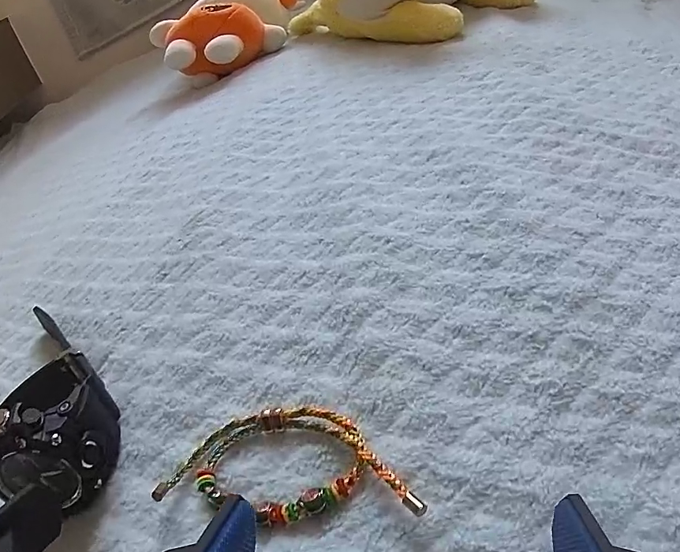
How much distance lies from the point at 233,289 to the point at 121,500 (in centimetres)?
10.3

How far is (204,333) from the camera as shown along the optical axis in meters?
0.202

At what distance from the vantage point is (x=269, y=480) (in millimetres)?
143

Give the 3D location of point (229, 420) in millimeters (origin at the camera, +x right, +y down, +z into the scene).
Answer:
(-41, 50, 165)

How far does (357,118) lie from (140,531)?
0.872ft

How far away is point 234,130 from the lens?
35.0 centimetres

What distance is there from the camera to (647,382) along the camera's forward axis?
13.0 cm

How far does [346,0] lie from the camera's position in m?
0.417

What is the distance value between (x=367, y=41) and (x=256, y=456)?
1.389 feet

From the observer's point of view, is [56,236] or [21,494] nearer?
[21,494]

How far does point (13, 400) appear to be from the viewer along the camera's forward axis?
16.9 cm

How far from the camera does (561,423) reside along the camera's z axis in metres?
0.129

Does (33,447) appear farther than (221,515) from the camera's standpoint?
Yes

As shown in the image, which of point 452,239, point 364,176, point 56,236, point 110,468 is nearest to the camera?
point 110,468

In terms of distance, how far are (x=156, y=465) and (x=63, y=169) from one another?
0.435 metres

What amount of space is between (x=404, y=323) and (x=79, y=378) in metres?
0.131

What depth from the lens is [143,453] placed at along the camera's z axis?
0.167 meters

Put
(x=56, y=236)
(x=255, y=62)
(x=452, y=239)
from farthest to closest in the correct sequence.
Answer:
(x=255, y=62) → (x=56, y=236) → (x=452, y=239)

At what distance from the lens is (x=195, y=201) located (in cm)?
28.9

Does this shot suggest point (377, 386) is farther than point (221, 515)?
Yes

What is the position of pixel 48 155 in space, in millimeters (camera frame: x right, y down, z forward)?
(-391, -183, 557)

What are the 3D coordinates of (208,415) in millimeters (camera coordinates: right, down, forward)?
(-49, 49, 170)

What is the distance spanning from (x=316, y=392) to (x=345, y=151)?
0.163 meters
